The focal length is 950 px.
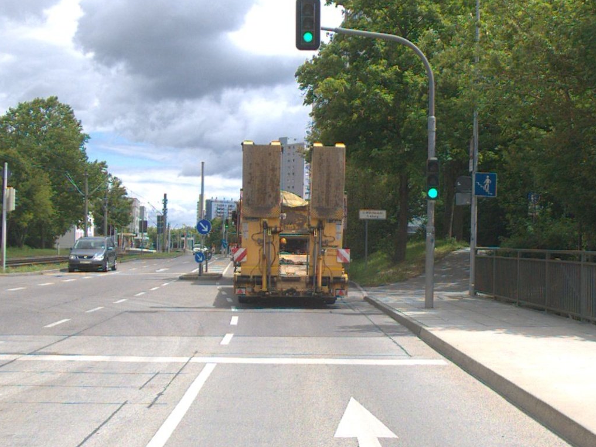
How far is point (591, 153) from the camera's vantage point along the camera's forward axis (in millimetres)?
20122

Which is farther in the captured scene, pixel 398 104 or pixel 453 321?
pixel 398 104

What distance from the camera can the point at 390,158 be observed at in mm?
33193

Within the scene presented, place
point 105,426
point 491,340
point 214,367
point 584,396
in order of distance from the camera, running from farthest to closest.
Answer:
point 491,340, point 214,367, point 584,396, point 105,426

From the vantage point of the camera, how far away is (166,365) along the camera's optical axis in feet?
38.8

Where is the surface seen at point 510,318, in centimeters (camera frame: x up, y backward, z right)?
(-166, -1711, 388)

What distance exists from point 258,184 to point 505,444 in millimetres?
13401

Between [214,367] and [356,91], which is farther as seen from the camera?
[356,91]

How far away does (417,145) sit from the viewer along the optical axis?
111 ft

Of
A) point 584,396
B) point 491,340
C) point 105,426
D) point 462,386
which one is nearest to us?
point 105,426

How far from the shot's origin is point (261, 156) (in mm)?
20207

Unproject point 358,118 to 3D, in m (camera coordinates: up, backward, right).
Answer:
(3.73, -35.07, 2.27)

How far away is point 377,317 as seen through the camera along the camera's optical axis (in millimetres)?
19070

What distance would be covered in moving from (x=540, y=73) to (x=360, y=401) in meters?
13.9

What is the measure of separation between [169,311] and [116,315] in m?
1.20

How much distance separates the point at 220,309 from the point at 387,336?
6.15m

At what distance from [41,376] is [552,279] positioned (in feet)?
35.0

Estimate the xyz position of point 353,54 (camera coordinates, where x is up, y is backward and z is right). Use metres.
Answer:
(5.76, -33.85, 2.00)

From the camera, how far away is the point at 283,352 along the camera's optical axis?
13.1 metres

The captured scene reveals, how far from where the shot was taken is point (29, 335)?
50.0 ft

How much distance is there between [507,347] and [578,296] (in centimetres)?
456

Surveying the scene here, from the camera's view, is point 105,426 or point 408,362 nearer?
point 105,426

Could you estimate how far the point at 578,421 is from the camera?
7381mm
